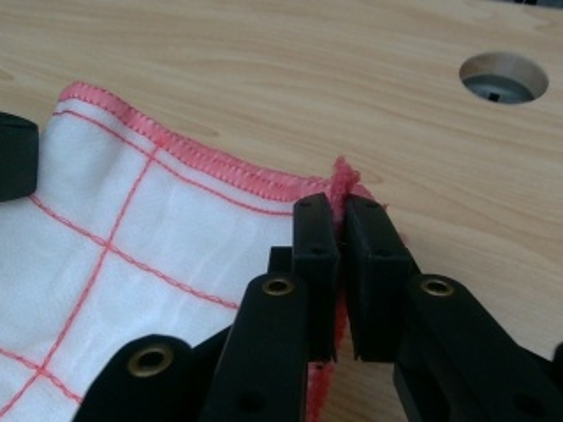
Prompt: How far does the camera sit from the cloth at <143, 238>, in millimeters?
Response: 125 mm.

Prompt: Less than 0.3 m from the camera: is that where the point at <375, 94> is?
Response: Yes.

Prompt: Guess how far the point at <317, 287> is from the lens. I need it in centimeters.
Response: 7.2 cm.

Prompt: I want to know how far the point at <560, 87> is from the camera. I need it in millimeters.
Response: 214 mm.

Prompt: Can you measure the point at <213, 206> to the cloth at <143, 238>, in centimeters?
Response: 2.5 cm.

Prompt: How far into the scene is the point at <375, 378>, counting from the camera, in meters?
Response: 0.141 m.

